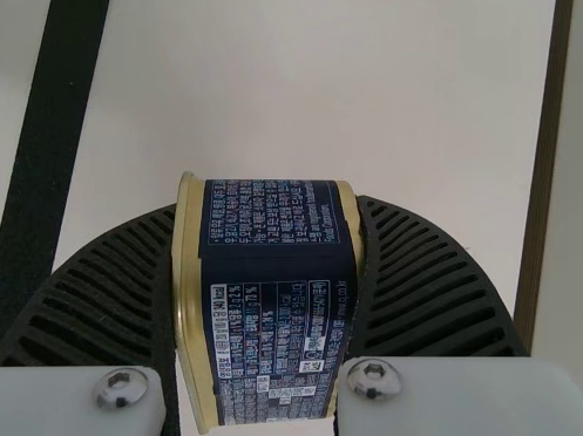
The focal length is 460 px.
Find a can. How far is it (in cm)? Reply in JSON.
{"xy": [276, 306], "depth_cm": 10.3}
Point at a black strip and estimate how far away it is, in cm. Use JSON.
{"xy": [63, 86], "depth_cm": 21.9}
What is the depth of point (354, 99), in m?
0.277
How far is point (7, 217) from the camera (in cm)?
21.1
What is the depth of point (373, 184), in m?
0.282
